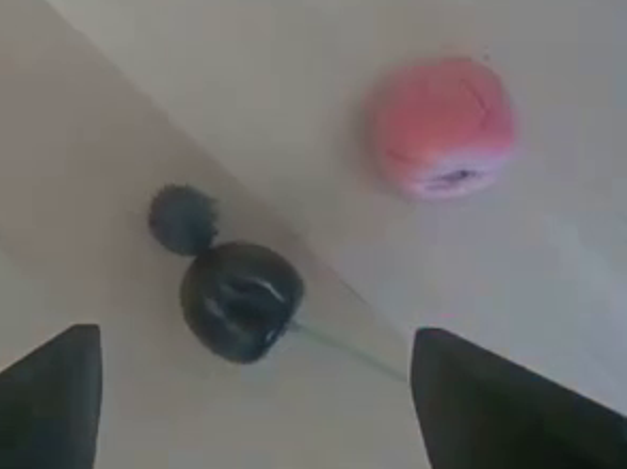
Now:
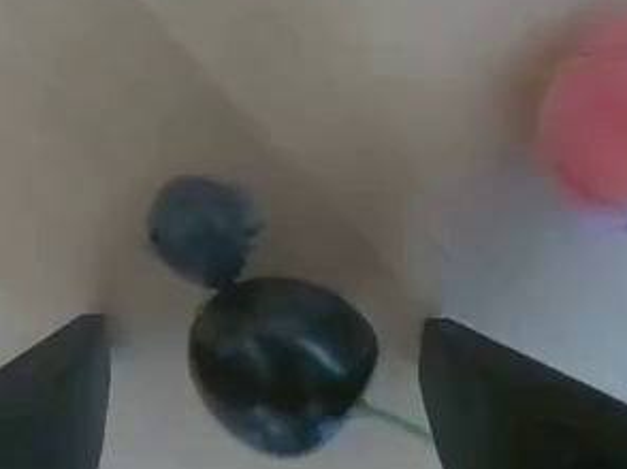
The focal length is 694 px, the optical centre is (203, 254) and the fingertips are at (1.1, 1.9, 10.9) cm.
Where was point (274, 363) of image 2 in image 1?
[241, 297]
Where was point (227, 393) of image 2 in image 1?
[208, 321]
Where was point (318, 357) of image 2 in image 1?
[270, 290]
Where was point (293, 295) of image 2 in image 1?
[250, 253]
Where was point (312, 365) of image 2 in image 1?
[266, 296]
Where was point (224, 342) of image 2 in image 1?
[205, 288]
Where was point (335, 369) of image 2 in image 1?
[280, 299]
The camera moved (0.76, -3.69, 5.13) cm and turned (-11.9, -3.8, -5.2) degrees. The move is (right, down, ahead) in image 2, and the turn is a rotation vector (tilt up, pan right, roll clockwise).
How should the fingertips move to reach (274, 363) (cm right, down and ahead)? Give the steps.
Same point in image 1: (241, 297)
Lens distortion: small
With the camera's turn undone = (241, 297) rotated by (11.9, 3.8, 5.2) degrees = (291, 158)
Parallax in y = 158 - 363 = -205 px
Pixels from centre = 158 - 254 = -96 px
Depth = (focal length * move down - pixels from centre * move ahead) / parallax = (694 * (-3.69) - (-96) * 5.13) / (-205) = (-2560.86 - (-492.48)) / (-205) = -2068.38 / (-205) = 10.1 cm
Right of the camera = (x - centre x) * depth / focal length = (274 - 203) * 10.1 / 694 = 1.0 cm
Down from the camera = (y - centre y) * depth / focal length = (363 - 254) * 10.1 / 694 = 1.6 cm
Offset = (right, down, depth) - fingertips = (1.0, 1.6, 10.1) - (1.1, 1.9, 10.9) = (-0.1, -0.3, -0.8) cm
Between the fingers? yes
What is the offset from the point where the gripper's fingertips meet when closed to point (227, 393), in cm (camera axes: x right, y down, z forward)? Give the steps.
Same point in image 1: (208, 321)
Lens distortion: small
With the camera's turn undone = (208, 321) rotated by (11.9, 3.8, 5.2) degrees = (255, 179)
Parallax in y = 179 - 393 = -214 px
Pixels from centre = 179 - 254 = -75 px
Depth = (focal length * move down - pixels from centre * move ahead) / parallax = (694 * (-3.69) - (-75) * 5.13) / (-214) = (-2560.86 - (-384.75)) / (-214) = -2176.11 / (-214) = 10.2 cm
Right of the camera = (x - centre x) * depth / focal length = (227 - 203) * 10.2 / 694 = 0.4 cm
Down from the camera = (y - centre y) * depth / focal length = (393 - 254) * 10.2 / 694 = 2.0 cm
Offset = (right, down, depth) - fingertips = (0.4, 2.0, 10.2) - (1.1, 1.9, 10.9) = (-0.7, 0.1, -0.7) cm
Between the fingers? yes
